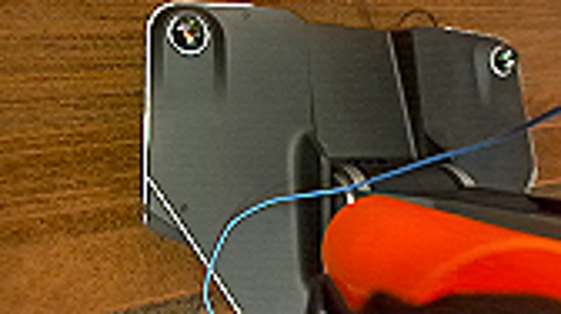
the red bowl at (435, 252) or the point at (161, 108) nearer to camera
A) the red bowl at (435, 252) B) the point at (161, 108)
A) the red bowl at (435, 252)
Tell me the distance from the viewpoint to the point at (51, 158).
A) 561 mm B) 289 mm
A) 561 mm
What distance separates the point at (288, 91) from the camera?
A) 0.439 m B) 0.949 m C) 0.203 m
A) 0.439 m
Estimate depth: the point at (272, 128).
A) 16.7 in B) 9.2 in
A) 16.7 in
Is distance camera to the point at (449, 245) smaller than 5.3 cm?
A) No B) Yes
A) No
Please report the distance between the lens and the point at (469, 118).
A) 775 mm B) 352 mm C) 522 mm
C) 522 mm
